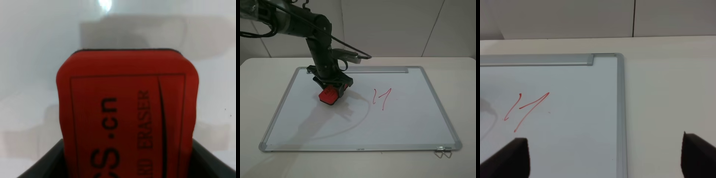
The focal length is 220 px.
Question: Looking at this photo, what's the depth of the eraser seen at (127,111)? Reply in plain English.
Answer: In this image, the depth of the eraser seen at (127,111) is roughly 9.4 cm.

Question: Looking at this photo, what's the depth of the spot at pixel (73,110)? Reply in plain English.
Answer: In this image, the depth of the spot at pixel (73,110) is roughly 9.4 cm.

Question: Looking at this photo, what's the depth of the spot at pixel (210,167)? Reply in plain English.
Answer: In this image, the depth of the spot at pixel (210,167) is roughly 8.7 cm.

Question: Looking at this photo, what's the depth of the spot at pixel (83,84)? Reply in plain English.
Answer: In this image, the depth of the spot at pixel (83,84) is roughly 9.1 cm.

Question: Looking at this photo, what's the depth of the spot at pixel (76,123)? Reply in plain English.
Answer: In this image, the depth of the spot at pixel (76,123) is roughly 9.5 cm.

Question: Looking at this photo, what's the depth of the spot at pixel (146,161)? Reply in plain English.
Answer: In this image, the depth of the spot at pixel (146,161) is roughly 10.0 cm.

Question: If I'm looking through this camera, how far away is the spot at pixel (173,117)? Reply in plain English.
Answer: The depth of the spot at pixel (173,117) is 9.5 cm.

